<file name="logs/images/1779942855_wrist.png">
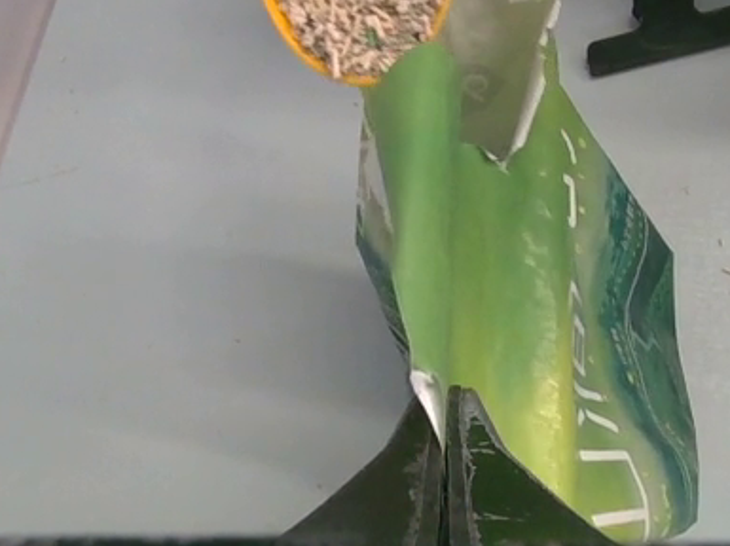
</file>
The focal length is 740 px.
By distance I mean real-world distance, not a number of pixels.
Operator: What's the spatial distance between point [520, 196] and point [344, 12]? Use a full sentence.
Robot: The direct distance between point [520, 196] and point [344, 12] works out to 6.9 centimetres.
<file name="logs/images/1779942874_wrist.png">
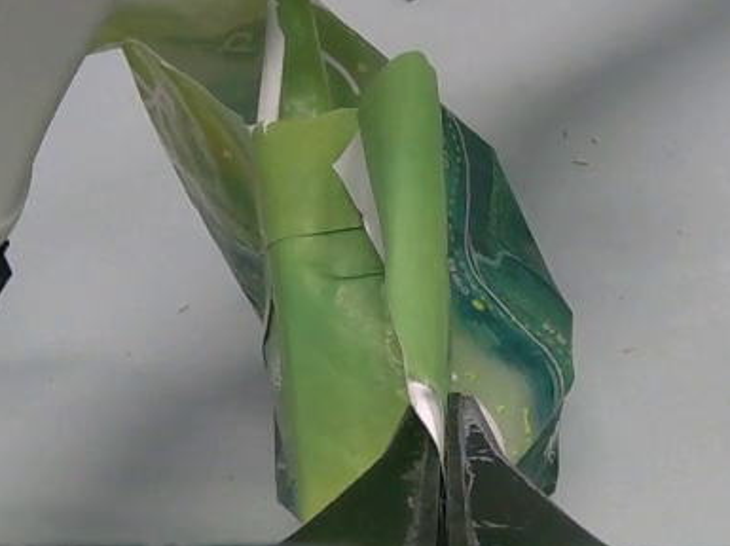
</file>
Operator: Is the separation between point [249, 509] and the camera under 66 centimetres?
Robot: yep
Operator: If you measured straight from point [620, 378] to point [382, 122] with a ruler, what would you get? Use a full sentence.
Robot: A straight line from point [620, 378] to point [382, 122] would be 25.1 centimetres long.
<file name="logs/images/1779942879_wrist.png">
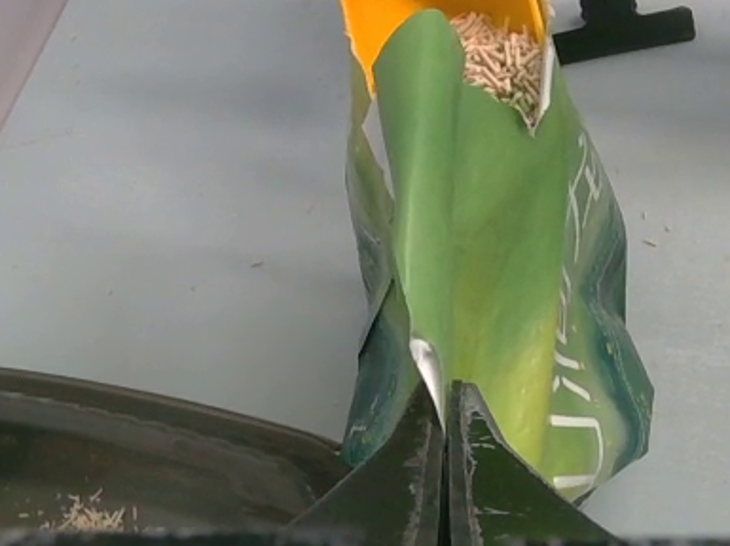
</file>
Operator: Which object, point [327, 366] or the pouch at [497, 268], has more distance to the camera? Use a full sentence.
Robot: Between point [327, 366] and the pouch at [497, 268], the one lying at greater depth is point [327, 366].
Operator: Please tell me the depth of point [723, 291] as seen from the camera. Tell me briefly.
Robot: Measured from the camera, point [723, 291] is 39.9 centimetres away.
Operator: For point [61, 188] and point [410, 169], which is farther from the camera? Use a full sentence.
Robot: Comparing point [410, 169] and point [61, 188], the more distant object is point [61, 188].
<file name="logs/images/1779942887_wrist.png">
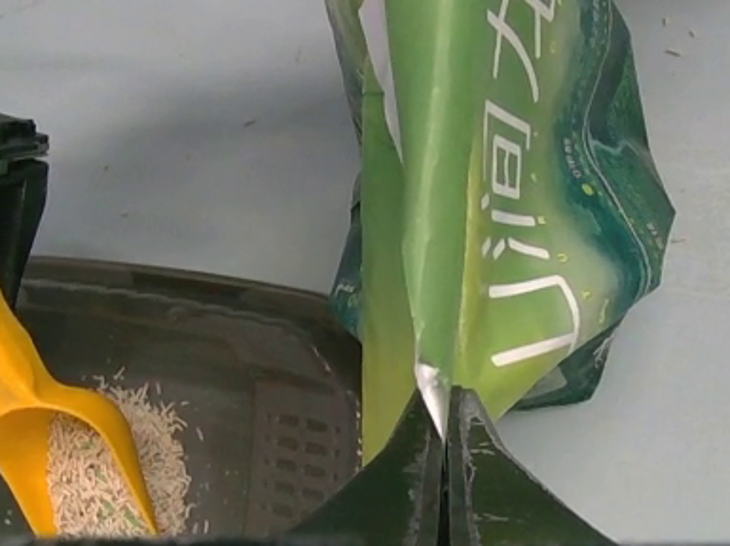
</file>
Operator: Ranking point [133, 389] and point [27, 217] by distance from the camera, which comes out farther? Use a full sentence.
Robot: Between point [133, 389] and point [27, 217], the object deeper in the scene is point [133, 389].
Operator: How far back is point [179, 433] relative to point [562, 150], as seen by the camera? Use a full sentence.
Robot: The additional distance from the camera to point [179, 433], beyond point [562, 150], is 19.9 centimetres.
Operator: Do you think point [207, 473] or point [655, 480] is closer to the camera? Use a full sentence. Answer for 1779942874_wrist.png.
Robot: Point [207, 473] and point [655, 480] differ in depth, and the closer of them is point [655, 480].
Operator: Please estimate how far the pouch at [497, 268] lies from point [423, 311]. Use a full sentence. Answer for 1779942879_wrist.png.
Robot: The distance of the pouch at [497, 268] from point [423, 311] is about 6.4 centimetres.
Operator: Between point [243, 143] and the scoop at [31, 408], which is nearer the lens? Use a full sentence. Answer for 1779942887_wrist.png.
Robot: Comparing the scoop at [31, 408] with point [243, 143], the nearer to the camera is the scoop at [31, 408].
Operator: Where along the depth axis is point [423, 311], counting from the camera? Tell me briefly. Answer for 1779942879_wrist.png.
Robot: Point [423, 311] is at a depth of 15.4 centimetres.
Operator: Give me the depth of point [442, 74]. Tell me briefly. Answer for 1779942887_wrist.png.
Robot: The camera's distance to point [442, 74] comes out to 16.1 centimetres.
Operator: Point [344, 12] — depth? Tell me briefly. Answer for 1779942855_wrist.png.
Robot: From the lens, point [344, 12] is about 20.1 centimetres away.
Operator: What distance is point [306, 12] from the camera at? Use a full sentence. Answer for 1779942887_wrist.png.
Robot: The estimated depth of point [306, 12] from the camera is 47.1 centimetres.
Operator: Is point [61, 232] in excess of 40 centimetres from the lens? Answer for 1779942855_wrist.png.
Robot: yep
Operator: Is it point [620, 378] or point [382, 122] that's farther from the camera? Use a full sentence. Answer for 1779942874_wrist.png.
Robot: Checking point [620, 378] against point [382, 122], the farther from the camera turns out to be point [620, 378].
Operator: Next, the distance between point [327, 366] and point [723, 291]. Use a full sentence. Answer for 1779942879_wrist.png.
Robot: A straight line from point [327, 366] to point [723, 291] would be 23.9 centimetres long.
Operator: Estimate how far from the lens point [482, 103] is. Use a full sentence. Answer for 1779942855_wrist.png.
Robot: By my estimate, point [482, 103] is 21.6 centimetres from the camera.
